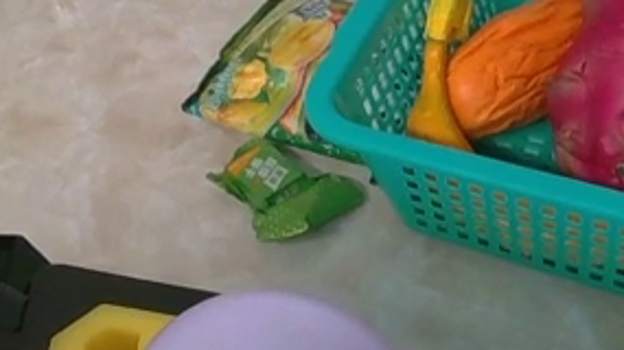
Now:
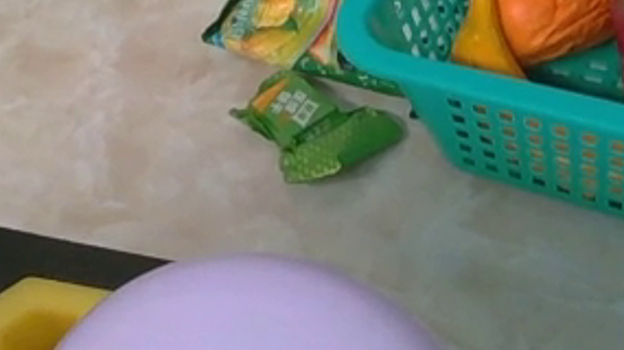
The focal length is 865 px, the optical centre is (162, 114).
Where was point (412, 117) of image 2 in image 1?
[372, 182]
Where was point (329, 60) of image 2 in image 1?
[297, 130]
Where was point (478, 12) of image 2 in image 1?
[430, 90]
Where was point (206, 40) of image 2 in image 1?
[185, 109]
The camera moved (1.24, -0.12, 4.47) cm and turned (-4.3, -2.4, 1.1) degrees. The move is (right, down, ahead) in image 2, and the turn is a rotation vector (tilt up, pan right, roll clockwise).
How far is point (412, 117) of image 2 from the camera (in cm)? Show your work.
In image 1: (372, 182)
Lens distortion: small
With the camera's turn undone = (372, 182) rotated by (4.3, 2.4, -1.1) degrees = (411, 113)
Parallax in y = 113 − 117 = -4 px, too small to triangulate
Depth ≈ 45.0 cm
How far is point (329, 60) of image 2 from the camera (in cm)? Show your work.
In image 1: (297, 130)
Lens distortion: small
With the camera's turn undone = (297, 130) rotated by (4.3, 2.4, -1.1) degrees = (334, 62)
Parallax in x = 334 − 329 = 5 px, too small to triangulate
Depth ≈ 47.4 cm
